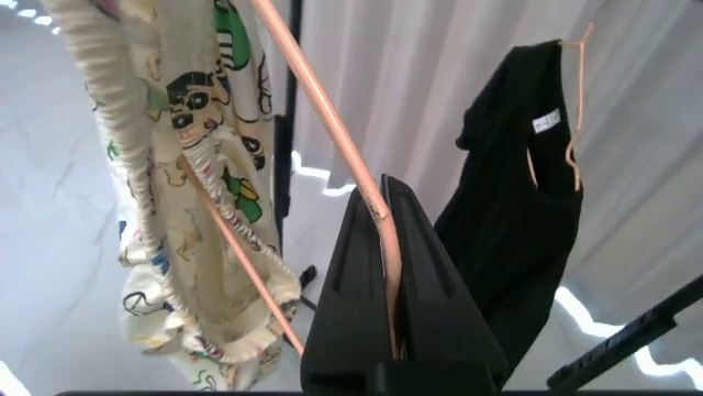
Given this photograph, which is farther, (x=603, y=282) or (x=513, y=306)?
(x=603, y=282)

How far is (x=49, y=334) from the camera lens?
105.2 cm

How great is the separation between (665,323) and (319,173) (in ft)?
4.151

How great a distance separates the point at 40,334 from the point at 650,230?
5.783 ft

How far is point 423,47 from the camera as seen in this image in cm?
97.7

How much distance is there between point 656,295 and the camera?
3.325 feet

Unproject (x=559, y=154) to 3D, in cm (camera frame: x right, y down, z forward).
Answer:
(25.1, -5.0, 42.0)

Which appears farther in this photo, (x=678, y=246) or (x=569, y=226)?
(x=678, y=246)

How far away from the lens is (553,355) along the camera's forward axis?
1.183 meters

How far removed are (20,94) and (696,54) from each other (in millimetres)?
2609

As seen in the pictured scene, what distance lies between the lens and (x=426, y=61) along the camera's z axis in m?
0.991

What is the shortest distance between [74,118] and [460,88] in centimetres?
179.9

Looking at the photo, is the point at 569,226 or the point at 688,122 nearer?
the point at 569,226

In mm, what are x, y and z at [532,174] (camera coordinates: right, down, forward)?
(240, -29, 461)

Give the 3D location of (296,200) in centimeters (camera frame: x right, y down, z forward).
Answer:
(-23.2, 1.8, 156.2)

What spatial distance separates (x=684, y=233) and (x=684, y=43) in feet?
1.572

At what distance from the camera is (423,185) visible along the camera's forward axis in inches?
49.47

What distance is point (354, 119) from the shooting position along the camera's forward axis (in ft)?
4.132

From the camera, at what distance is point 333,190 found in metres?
1.570

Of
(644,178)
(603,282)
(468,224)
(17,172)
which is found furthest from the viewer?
(17,172)

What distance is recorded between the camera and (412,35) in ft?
3.198

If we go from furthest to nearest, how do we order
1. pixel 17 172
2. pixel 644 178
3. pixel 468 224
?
pixel 17 172 > pixel 644 178 > pixel 468 224

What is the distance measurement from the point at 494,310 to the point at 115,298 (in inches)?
46.48
